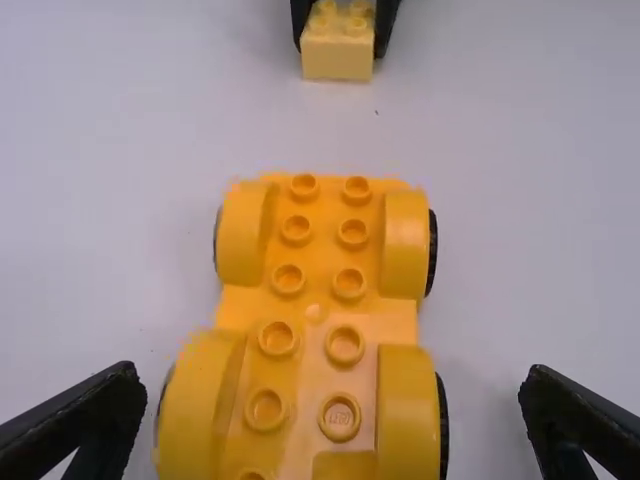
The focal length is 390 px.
From the current fingertip position, the black-rimmed wheel near (432, 214) is reached by moving three centimetres to the right, three centimetres up and three centimetres forward.
The pale yellow block near (336, 40) lies roughly fifteen centimetres from the fingertips.
